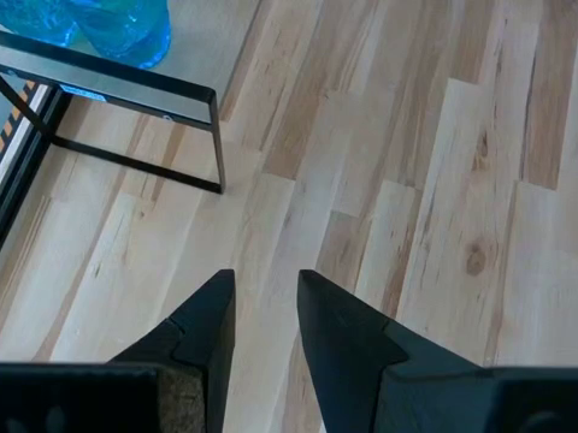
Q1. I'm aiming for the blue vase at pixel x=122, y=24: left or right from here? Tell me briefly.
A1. The answer is left.

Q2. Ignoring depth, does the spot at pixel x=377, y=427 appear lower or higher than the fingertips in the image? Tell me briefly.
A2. In the image, the spot at pixel x=377, y=427 appears lower than the fingertips.

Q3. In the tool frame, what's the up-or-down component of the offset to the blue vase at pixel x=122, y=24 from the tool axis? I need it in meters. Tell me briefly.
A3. 0.087 meters up in the tool frame.

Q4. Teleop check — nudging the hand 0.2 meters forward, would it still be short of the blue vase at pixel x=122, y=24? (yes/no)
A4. no

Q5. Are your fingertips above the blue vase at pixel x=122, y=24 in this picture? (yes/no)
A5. No.

